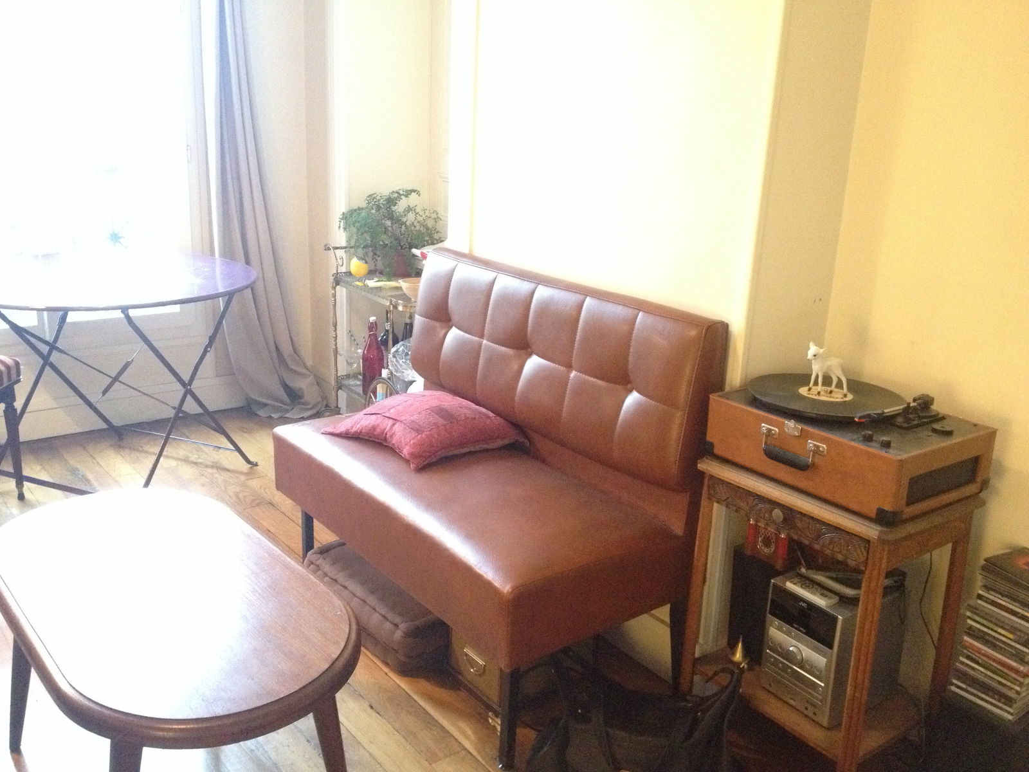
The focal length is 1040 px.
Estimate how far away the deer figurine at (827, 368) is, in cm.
202.9
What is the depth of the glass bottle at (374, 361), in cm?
404.9
